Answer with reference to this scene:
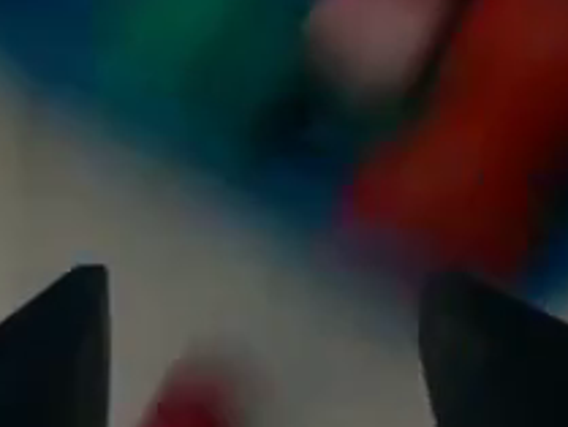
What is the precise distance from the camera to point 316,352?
19.2 cm

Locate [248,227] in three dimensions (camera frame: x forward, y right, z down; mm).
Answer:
(205, -9, 3)

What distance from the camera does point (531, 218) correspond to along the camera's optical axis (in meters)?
0.162

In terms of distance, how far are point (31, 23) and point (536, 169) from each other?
13.6cm

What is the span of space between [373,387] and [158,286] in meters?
0.053

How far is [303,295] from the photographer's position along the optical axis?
19.7cm

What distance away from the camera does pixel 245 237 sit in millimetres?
204

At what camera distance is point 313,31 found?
0.616ft

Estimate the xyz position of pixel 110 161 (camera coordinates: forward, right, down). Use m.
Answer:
(0.218, -0.044, -0.013)

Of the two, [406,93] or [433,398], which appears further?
[406,93]

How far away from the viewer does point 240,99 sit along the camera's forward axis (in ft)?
0.618

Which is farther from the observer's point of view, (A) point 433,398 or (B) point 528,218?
(B) point 528,218

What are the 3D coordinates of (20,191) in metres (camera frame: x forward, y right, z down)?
(0.219, -0.067, -0.006)

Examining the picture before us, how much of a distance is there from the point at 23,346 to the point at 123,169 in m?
0.139

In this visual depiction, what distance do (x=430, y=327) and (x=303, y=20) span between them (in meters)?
0.100

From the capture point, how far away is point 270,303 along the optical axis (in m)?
0.198

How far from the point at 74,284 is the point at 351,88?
0.102 m

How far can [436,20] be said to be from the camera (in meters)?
0.182

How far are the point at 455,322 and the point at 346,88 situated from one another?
0.097m

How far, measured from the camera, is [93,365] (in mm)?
90
